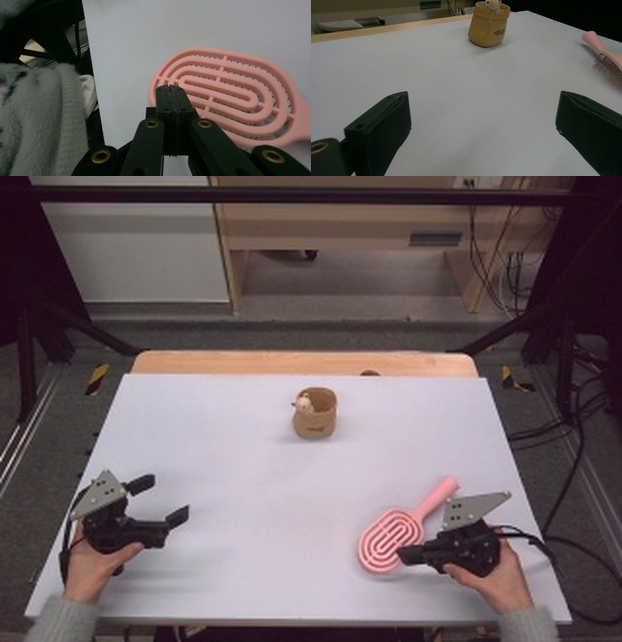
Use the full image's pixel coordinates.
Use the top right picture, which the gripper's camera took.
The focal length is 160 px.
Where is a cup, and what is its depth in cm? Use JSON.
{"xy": [488, 24], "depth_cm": 31.8}
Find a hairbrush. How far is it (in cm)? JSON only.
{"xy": [606, 55], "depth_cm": 31.7}
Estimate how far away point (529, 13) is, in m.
0.625
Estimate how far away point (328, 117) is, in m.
0.178
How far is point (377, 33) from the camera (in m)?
0.352
